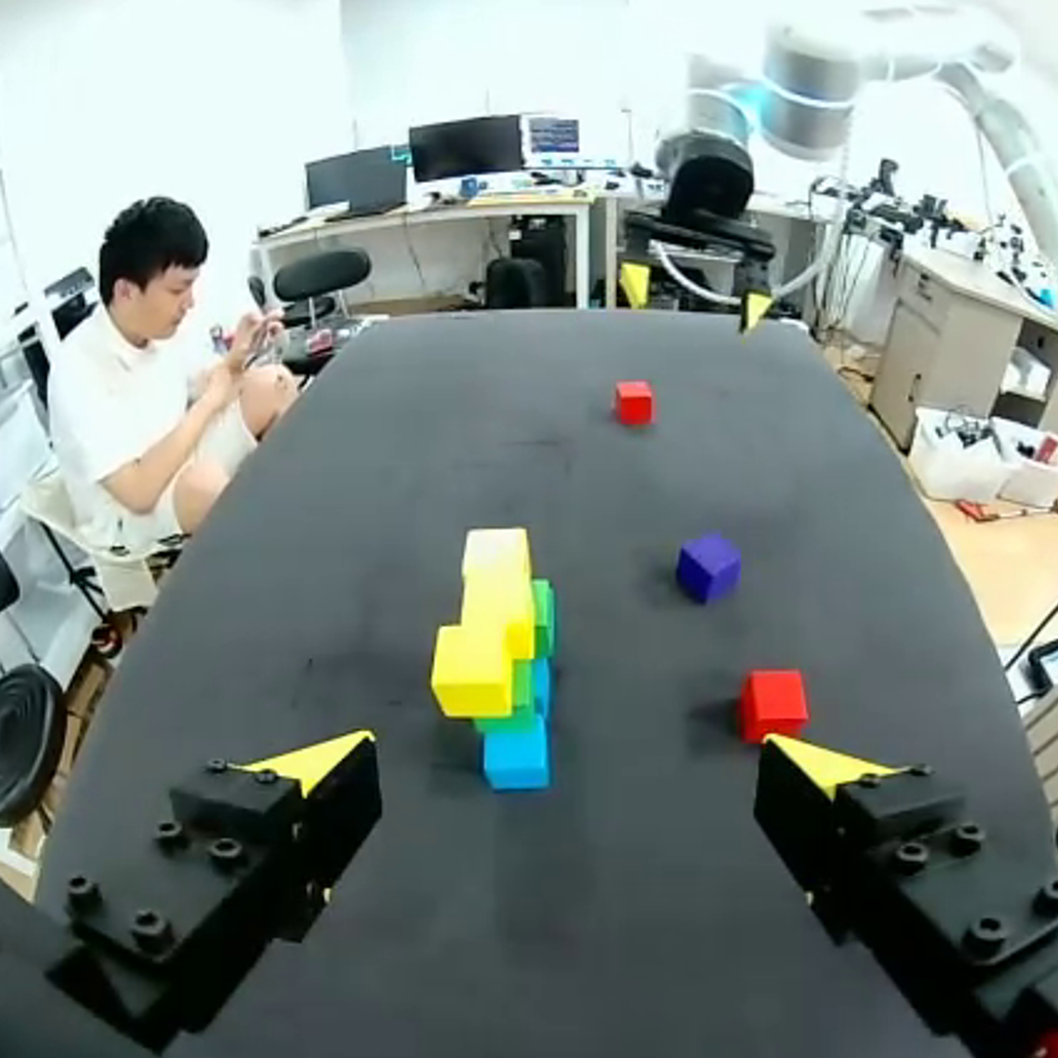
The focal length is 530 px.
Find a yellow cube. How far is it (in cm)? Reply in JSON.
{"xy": [472, 669], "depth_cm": 21.2}
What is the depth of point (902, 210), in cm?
142.8
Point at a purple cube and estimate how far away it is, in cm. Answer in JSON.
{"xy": [709, 565], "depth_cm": 33.1}
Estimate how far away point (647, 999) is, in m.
0.176
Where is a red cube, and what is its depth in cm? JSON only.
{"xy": [772, 694], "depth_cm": 26.3}
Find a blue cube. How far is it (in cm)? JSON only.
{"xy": [517, 749], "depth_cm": 24.5}
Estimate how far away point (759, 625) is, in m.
0.332
